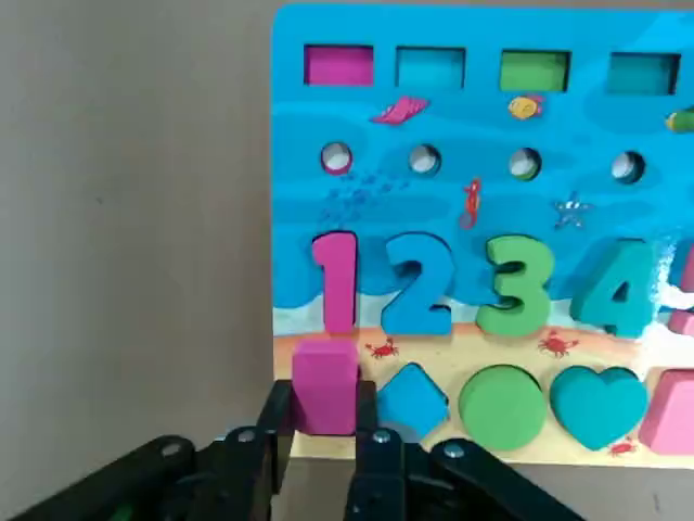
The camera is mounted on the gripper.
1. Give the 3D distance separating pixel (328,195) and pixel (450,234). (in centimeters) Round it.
5 centimeters.
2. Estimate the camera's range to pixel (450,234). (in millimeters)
160 millimeters.
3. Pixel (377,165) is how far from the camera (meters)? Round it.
0.16 meters.
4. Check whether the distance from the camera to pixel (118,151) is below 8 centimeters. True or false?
False.
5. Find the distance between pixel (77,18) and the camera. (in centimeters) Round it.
15 centimeters.
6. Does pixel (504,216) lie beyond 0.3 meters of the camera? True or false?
False.
